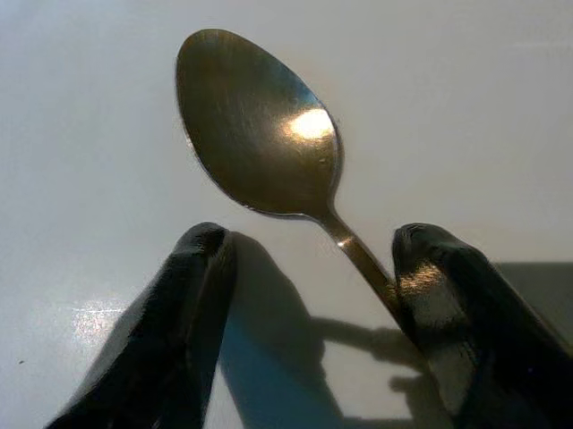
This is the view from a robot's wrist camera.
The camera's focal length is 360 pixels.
measured depth of point (558, 287): 93 millimeters
measured depth of the spoon at (269, 161): 112 millimeters
depth reading for point (377, 349): 92 millimeters
Euclidean distance the spoon at (269, 161) to point (558, 287): 84 millimeters
point (455, 274) or point (344, 71) in front: point (455, 274)
point (312, 338) camera distance: 94 millimeters
